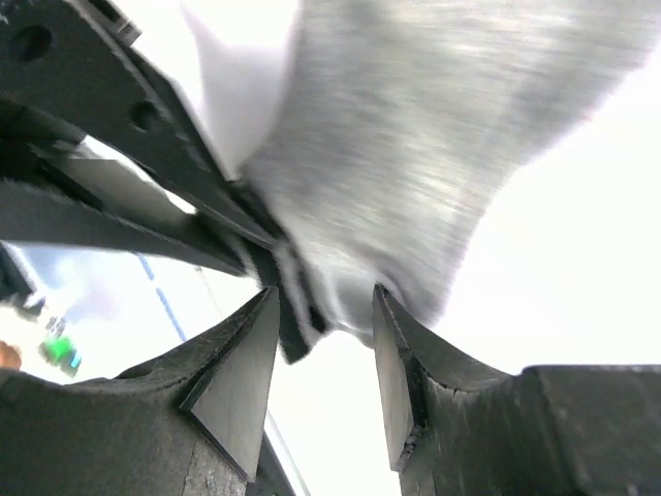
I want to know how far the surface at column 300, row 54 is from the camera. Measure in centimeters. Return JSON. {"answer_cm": 13.5}
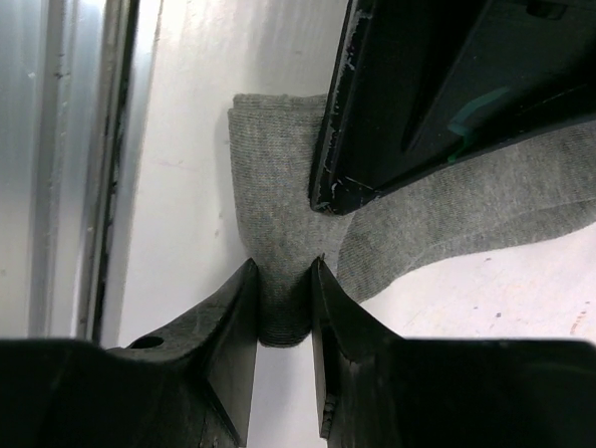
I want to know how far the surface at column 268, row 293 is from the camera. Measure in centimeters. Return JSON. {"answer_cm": 14.1}
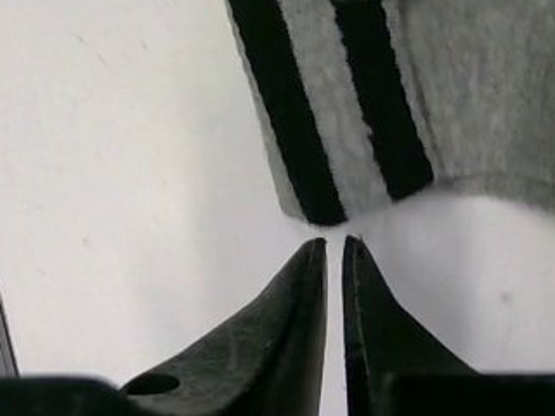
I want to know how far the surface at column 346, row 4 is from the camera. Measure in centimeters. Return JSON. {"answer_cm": 13.1}
